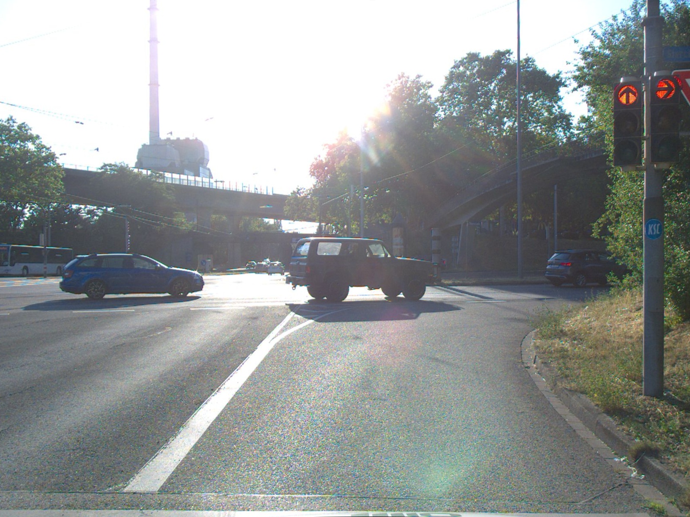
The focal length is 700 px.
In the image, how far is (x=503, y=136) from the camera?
71.4 meters

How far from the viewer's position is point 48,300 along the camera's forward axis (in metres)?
23.3

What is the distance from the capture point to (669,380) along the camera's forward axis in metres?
7.47

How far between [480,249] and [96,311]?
6069cm

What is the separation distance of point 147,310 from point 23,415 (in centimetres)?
1217

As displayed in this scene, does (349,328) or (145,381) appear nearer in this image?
(145,381)

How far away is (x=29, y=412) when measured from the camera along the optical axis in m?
6.79

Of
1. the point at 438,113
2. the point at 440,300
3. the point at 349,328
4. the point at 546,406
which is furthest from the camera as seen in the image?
the point at 438,113

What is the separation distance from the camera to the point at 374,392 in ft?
25.4

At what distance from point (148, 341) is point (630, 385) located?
818 cm

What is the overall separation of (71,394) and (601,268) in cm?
2694

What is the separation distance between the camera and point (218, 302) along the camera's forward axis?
21433 millimetres

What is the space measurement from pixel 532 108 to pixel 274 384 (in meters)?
68.4

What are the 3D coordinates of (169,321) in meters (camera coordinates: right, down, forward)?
(-3.94, 1.35, 15.82)

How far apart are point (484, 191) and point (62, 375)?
5125 cm

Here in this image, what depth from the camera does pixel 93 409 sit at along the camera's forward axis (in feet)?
23.0

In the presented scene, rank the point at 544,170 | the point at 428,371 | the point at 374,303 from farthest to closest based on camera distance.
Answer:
the point at 544,170 > the point at 374,303 > the point at 428,371

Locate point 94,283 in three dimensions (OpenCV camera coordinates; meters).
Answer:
(-8.14, 0.77, 22.98)

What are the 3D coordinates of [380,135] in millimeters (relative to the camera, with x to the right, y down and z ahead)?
(4026, -13327, 79152)

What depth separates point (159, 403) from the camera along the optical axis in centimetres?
720

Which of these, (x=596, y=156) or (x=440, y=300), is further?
(x=596, y=156)

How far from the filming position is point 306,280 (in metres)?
21.5

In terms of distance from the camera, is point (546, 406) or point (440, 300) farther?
point (440, 300)
